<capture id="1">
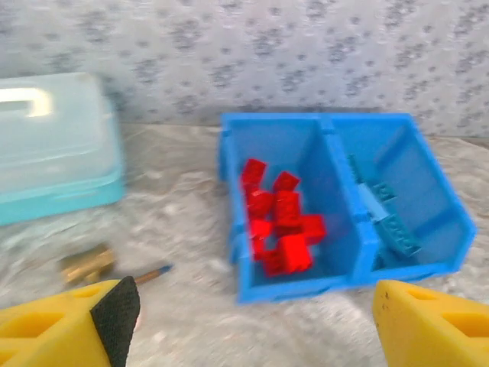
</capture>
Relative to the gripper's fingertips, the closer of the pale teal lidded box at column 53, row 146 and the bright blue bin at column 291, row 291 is the bright blue bin.
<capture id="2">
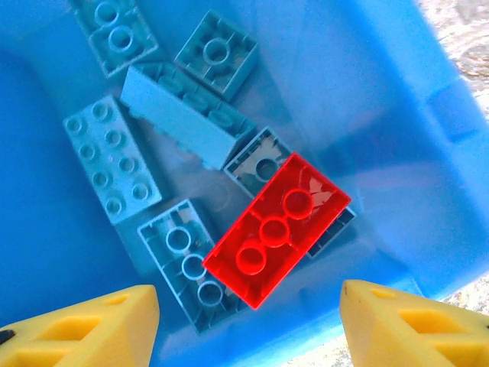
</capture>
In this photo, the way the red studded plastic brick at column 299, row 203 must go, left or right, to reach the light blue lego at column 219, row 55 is left.
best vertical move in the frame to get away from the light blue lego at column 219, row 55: down
